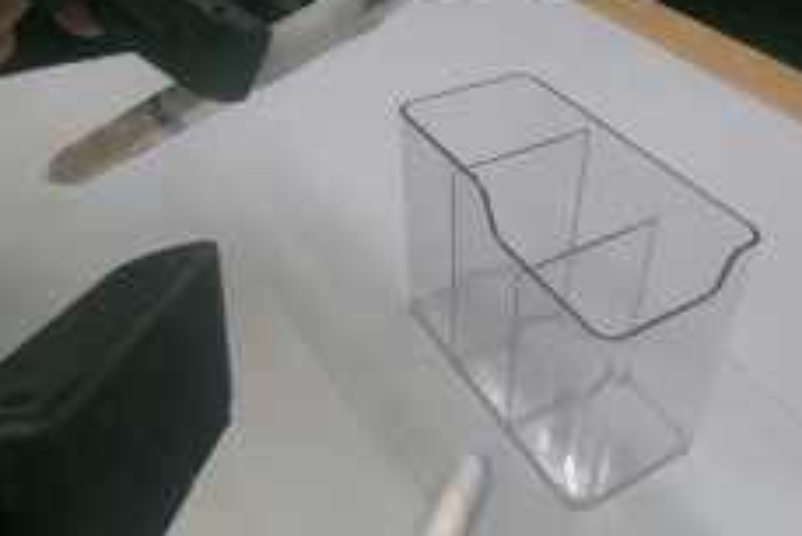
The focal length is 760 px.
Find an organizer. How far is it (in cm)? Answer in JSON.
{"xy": [583, 257], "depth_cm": 25.9}
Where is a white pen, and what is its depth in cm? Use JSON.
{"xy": [348, 12], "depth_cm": 16.3}
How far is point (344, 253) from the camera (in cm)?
37.8
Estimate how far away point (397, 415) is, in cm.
30.0
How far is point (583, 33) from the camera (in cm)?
59.9
